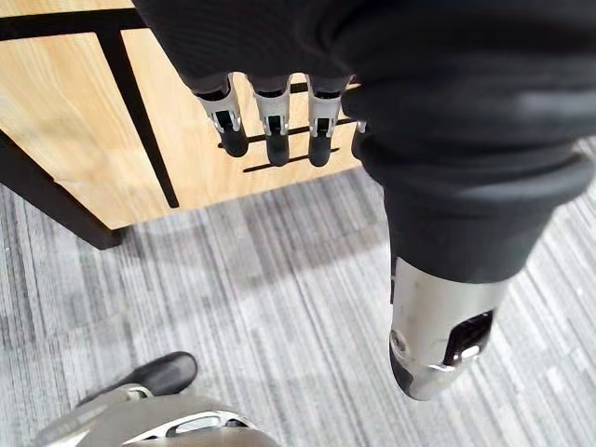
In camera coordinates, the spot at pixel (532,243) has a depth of 6.6 cm.
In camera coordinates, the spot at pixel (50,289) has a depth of 50.5 cm.
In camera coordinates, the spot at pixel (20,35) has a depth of 18.3 cm.
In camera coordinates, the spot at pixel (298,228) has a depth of 65.2 cm.
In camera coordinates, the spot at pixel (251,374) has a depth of 54.0 cm.
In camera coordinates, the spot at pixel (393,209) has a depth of 7.5 cm.
